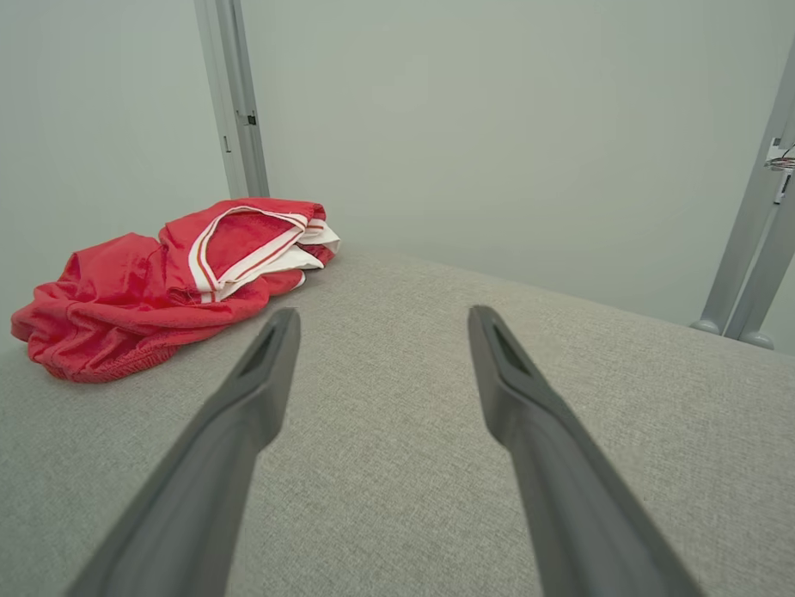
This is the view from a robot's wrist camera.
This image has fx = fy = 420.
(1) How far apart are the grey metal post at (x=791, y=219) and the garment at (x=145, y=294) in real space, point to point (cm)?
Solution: It comes to 75.7 cm.
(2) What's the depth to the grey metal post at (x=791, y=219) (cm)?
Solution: Roughly 51.7 cm from the viewpoint.
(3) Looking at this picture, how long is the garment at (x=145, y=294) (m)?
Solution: I'd put the garment at (x=145, y=294) at 0.318 m.
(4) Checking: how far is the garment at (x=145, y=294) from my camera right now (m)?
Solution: 0.390 m.
